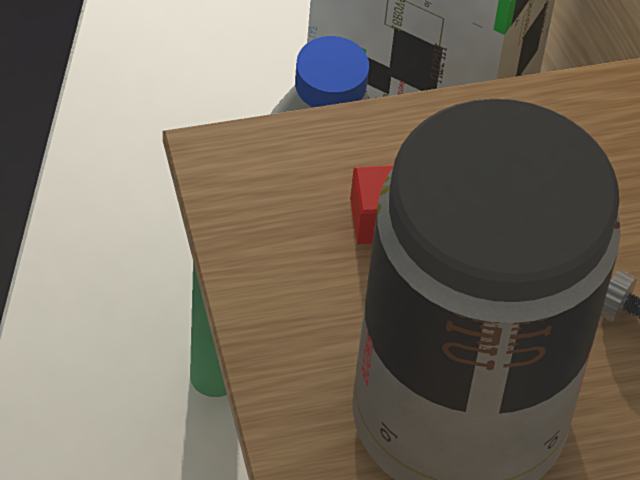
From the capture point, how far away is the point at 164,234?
1128 millimetres

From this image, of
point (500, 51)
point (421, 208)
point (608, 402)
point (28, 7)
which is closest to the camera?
point (421, 208)

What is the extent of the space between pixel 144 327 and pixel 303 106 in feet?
0.49

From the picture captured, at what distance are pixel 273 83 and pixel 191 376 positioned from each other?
177 millimetres

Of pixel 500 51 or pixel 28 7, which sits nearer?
pixel 500 51

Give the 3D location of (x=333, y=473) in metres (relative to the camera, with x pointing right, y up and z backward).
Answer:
(0.005, -0.084, -0.875)

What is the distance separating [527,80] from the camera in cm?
98.7

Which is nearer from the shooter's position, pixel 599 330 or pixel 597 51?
pixel 599 330

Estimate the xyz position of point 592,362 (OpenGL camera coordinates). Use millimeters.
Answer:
(102, -46, -910)

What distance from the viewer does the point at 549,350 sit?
790 mm

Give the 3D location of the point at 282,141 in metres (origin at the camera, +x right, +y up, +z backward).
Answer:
(-0.015, 0.039, -0.962)

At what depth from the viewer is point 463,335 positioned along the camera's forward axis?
2.555 ft

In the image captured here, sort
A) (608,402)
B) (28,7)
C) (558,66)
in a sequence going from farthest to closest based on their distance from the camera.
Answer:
(28,7) > (558,66) > (608,402)

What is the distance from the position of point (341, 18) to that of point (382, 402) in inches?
11.41

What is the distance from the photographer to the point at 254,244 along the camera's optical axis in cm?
93.2

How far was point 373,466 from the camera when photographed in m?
0.88

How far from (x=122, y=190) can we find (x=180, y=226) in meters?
0.03

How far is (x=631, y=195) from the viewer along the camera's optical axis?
956 millimetres

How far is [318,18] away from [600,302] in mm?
334

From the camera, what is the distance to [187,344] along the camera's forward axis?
1.09 meters

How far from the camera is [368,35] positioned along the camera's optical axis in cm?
108.4

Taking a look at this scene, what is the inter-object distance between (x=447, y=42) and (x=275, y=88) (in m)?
0.15
